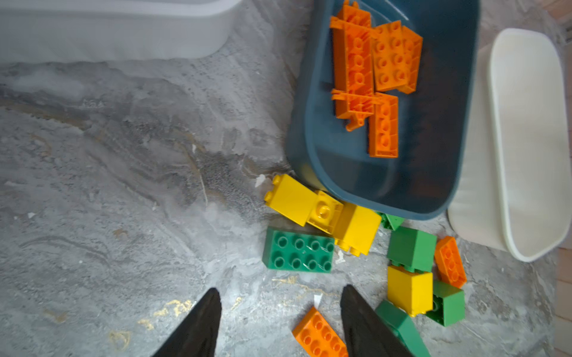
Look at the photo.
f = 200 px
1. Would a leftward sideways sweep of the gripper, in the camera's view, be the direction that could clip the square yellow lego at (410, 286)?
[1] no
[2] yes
[1]
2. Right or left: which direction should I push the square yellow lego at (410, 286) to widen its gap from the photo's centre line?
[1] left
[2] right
[2]
